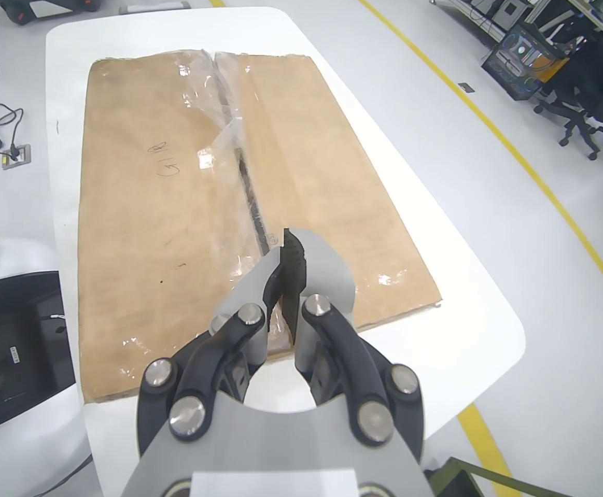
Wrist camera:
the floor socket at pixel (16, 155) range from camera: 88.3 cm
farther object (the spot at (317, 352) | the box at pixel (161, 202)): The box at pixel (161, 202)
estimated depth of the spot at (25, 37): 115.0 cm
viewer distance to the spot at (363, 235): 20.7 cm
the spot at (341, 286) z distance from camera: 9.5 cm
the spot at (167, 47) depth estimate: 50.3 cm
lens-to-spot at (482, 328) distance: 38.1 cm
